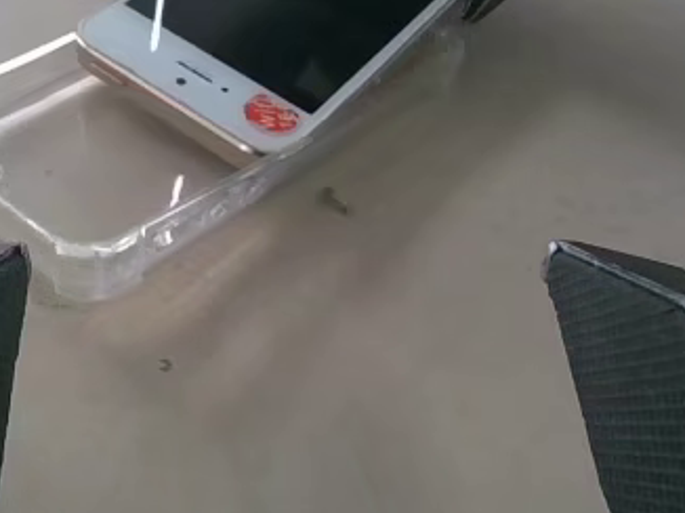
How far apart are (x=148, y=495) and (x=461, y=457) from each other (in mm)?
49

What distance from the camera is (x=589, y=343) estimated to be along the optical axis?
0.098m

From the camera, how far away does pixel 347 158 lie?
17.8 centimetres

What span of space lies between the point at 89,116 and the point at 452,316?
8.3 centimetres

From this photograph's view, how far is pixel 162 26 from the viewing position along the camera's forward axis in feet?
0.562

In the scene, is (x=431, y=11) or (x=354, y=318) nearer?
(x=354, y=318)

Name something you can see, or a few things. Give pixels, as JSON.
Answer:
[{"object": "clear plastic phone case", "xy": [32, 150]}]

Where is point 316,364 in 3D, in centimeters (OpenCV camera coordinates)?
(-0.5, 1.8, 14.0)

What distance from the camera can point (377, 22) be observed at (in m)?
0.188

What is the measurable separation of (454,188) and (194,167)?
5.4 cm

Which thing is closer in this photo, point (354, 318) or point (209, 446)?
point (209, 446)

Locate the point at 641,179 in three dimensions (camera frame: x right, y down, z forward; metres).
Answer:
(0.064, -0.017, 0.192)

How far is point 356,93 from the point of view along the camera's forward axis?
0.172 metres

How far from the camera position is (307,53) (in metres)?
0.176

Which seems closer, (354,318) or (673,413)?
(673,413)

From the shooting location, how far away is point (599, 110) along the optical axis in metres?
0.206

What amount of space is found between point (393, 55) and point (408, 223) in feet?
0.130

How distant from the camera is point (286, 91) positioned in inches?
6.58
